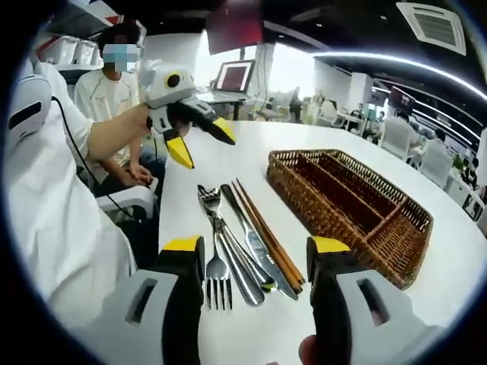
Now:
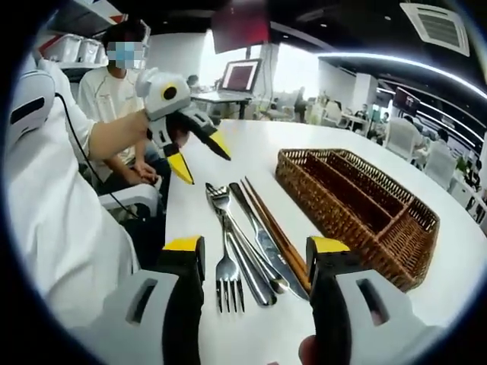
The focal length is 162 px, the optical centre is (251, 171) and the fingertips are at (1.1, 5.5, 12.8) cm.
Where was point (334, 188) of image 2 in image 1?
[324, 188]
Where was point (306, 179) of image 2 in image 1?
[295, 180]
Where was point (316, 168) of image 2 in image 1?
[307, 169]
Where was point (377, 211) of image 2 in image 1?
[367, 211]
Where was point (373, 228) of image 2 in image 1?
[363, 228]
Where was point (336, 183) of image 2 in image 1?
[327, 184]
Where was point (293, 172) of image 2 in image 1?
[283, 173]
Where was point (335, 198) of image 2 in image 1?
[325, 198]
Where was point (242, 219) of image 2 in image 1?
[232, 220]
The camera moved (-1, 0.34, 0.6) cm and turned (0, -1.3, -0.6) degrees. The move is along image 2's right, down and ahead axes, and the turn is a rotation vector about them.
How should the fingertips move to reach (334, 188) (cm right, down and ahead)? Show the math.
In image 1: (324, 188)
Lens distortion: small
With the camera's turn undone = (324, 188) rotated by (0, 1.3, 0.6) degrees = (328, 189)
Parallax in x = 328 - 334 = -6 px, too small to triangulate
Depth by eye ≈ 28.2 cm
Right of the camera ≈ 15.8 cm
Down from the camera ≈ 3.3 cm
From the fingertips = (right, down, depth) - fingertips = (15.8, 3.3, 28.2) - (1.1, 5.5, 12.8) = (14.7, -2.2, 15.4) cm
Would closing now pinch that exact spot? no
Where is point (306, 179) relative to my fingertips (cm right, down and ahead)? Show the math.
In image 1: (295, 180)
Lens distortion: small
With the camera's turn undone = (295, 180) rotated by (0, 1.3, 0.6) degrees = (299, 181)
Parallax in x = 299 - 306 = -7 px, too small to triangulate
Depth by eye ≈ 24.8 cm
Right of the camera ≈ 8.6 cm
Down from the camera ≈ 1.3 cm
From the fingertips = (right, down, depth) - fingertips = (8.6, 1.3, 24.8) - (1.1, 5.5, 12.8) = (7.5, -4.2, 12.0) cm
Would closing now pinch that exact spot? no
